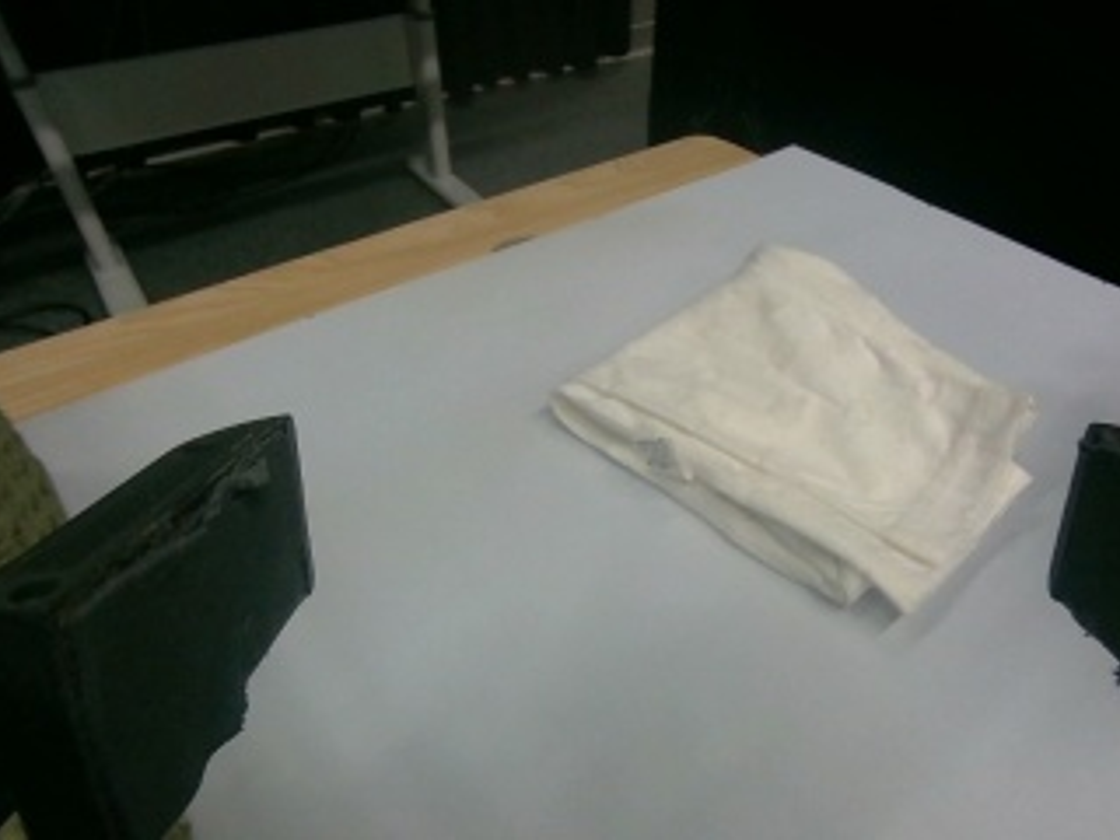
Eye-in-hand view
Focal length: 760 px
Question: Would you mind estimating how wide the white cloth is?
Answer: 17.1 cm

Question: From the camera, how far is the white cloth?
Answer: 33.6 cm

